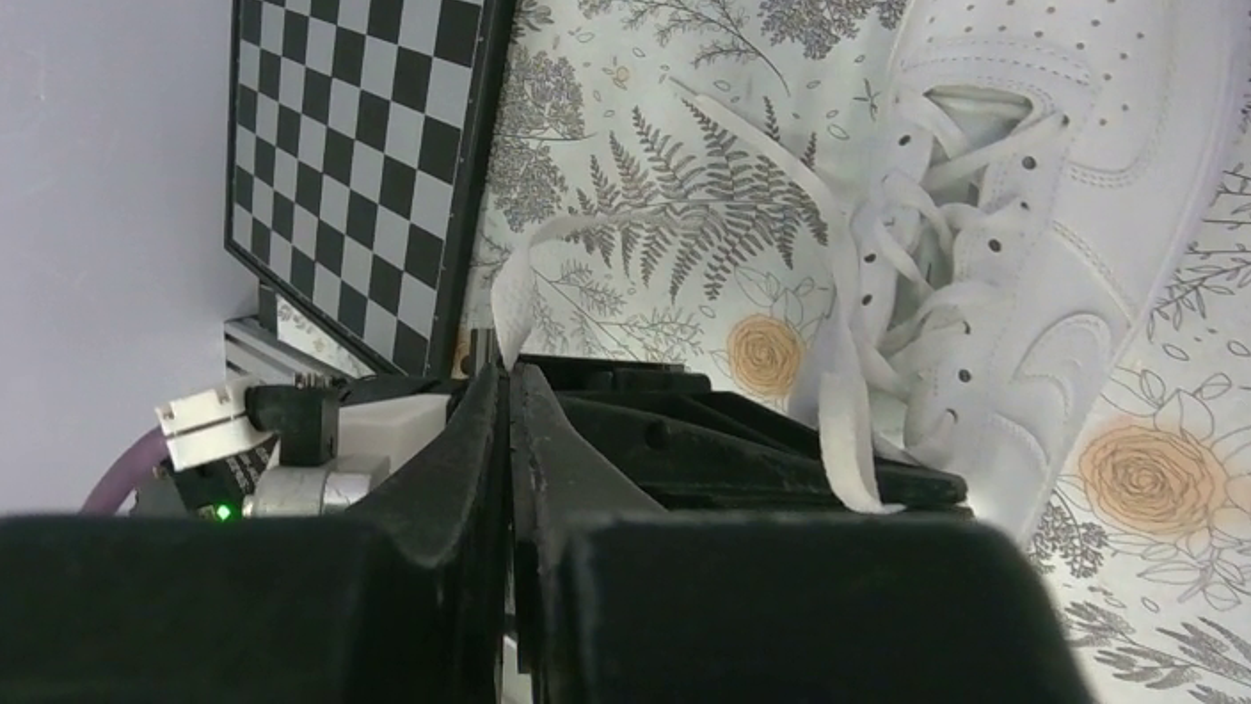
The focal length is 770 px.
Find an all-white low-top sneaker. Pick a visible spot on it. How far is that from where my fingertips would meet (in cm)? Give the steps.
Where the fingertips would meet: pixel (511, 380), depth ≈ 14.9 cm
All-white low-top sneaker: pixel (1059, 130), depth ≈ 22.2 cm
Forward = object depth − fingertip depth = 22.2 − 14.9 = 7.3 cm
Right of the fingertips ≈ 16.0 cm
Down from the fingertips ≈ -6.4 cm
Straight-line distance = √(forward² + right² + down²) = √(7.3² + 16.0² + (-6.4)²) = 18.7 cm
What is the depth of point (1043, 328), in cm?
22.4
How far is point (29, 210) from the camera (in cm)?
63.6
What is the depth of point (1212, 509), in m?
0.259
